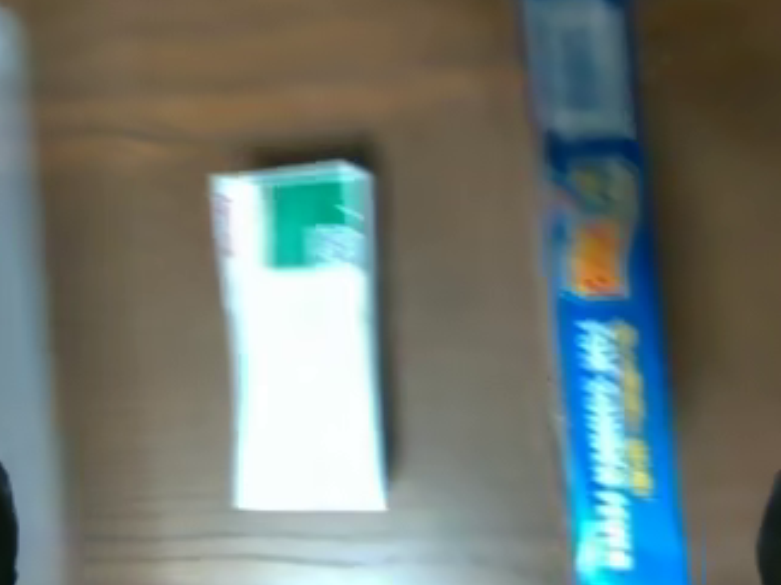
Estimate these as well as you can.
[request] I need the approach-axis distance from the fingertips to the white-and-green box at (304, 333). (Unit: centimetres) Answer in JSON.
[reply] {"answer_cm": 16.6}
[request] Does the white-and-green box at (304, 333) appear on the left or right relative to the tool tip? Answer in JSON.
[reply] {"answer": "left"}
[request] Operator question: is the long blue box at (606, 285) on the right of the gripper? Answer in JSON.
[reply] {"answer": true}
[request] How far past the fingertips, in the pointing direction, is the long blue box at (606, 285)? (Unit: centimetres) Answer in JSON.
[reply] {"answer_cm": 9.5}
